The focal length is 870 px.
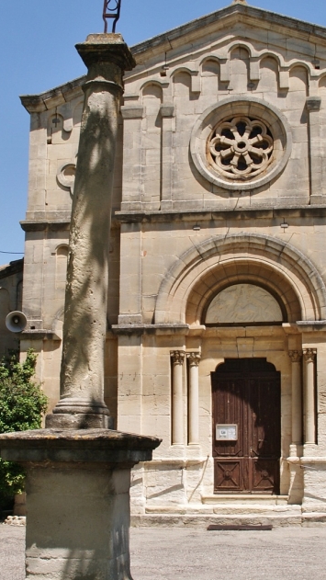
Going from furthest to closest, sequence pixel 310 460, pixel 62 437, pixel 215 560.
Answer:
pixel 310 460 > pixel 215 560 > pixel 62 437

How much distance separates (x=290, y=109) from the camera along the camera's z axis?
1807 cm

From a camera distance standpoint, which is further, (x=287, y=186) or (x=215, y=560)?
(x=287, y=186)

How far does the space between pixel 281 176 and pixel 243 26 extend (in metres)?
3.51

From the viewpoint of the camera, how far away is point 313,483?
16.5 metres

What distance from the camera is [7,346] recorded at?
18.8 meters

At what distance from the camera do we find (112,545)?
5.64 metres

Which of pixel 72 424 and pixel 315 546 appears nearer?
pixel 72 424

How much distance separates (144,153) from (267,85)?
298 cm

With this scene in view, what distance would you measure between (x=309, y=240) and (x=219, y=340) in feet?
9.12

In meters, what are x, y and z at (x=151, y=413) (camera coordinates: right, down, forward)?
(-0.23, 2.43, 17.07)

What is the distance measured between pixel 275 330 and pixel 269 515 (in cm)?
379

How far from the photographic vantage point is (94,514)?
571 cm

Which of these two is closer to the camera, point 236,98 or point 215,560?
point 215,560

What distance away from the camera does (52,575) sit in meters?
5.73

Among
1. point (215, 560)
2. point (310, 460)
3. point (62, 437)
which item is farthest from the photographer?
point (310, 460)

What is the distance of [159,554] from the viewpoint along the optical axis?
12026mm

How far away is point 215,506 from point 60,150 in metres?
8.19

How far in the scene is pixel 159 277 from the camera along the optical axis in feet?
57.5

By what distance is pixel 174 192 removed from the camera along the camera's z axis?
1795 centimetres

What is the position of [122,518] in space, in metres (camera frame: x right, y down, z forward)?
(-0.28, 1.60, 6.04)

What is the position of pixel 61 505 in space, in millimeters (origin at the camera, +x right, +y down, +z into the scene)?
(-676, 1427, 5767)

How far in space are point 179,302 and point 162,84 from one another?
15.9 ft
